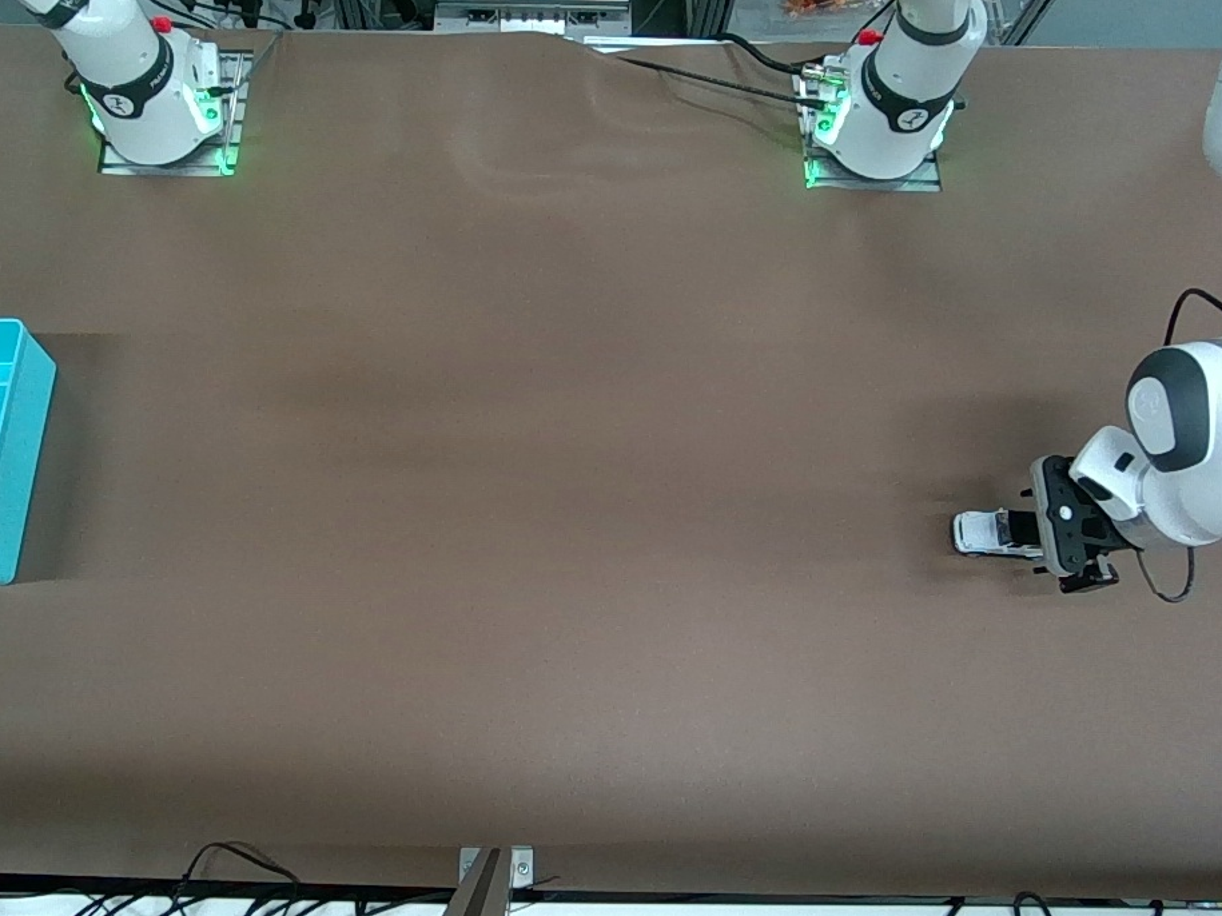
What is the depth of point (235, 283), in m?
1.19
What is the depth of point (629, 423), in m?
1.13
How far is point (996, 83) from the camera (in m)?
1.30
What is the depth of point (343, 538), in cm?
107.8
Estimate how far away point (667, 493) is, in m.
1.10
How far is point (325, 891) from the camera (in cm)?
96.6
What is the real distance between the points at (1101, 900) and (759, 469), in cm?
59.9
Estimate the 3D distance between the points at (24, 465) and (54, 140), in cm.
50.5
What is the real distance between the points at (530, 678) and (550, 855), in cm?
19.2
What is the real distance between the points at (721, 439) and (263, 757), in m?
0.68
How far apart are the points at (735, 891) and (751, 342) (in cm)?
67.0
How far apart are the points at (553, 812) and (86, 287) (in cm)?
92.0
